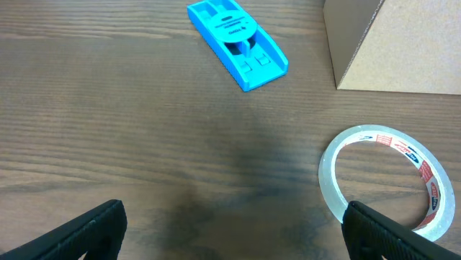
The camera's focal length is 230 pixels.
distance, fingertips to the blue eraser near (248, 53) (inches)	7
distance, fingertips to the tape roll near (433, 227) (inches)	6
